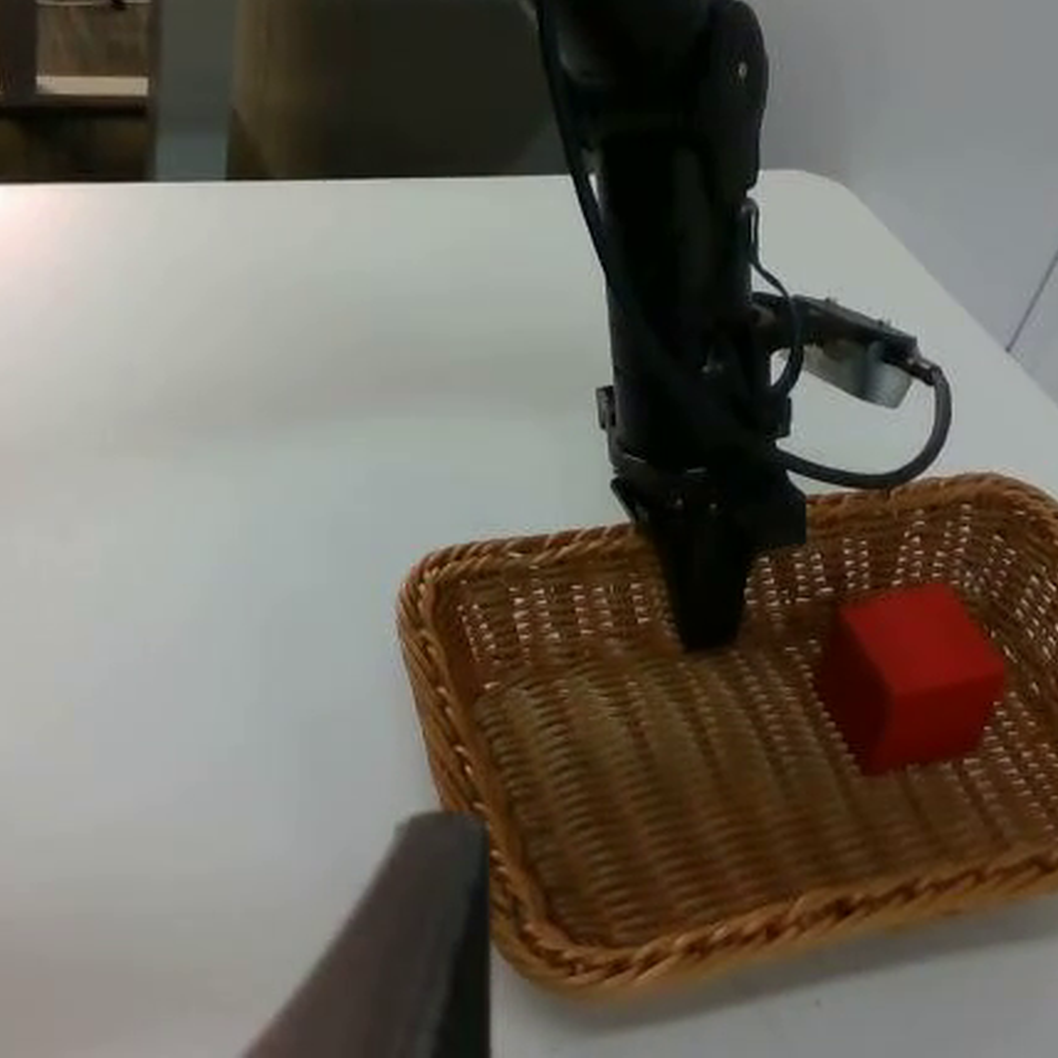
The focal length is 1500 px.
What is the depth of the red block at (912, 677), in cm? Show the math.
Actual size ~ 7.1 cm
Edge pixels: (827, 702), (998, 653)
Size in pixels = sqrt((998 - 827)**2 + (702 - 653)**2) = 178 px
Depth = focal length * actual size / size in pixels = 1500 * 7.1 / 178 = 59.8 cm
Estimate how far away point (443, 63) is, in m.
1.470
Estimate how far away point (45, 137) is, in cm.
234.5
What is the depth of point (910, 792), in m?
0.620
